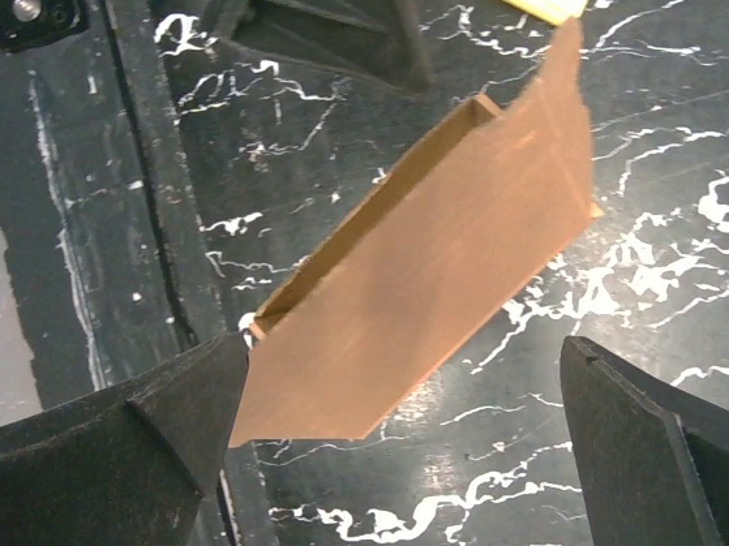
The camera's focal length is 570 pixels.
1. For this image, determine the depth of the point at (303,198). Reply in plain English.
Relative to the camera, the point at (303,198) sits at a depth of 37.3 cm.
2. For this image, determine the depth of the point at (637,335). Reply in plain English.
Relative to the camera, the point at (637,335) sits at a depth of 31.7 cm.
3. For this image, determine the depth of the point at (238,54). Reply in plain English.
Relative to the camera, the point at (238,54) sits at a depth of 38.2 cm.
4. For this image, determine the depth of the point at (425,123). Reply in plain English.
Relative to the camera, the point at (425,123) sits at a depth of 34.9 cm.
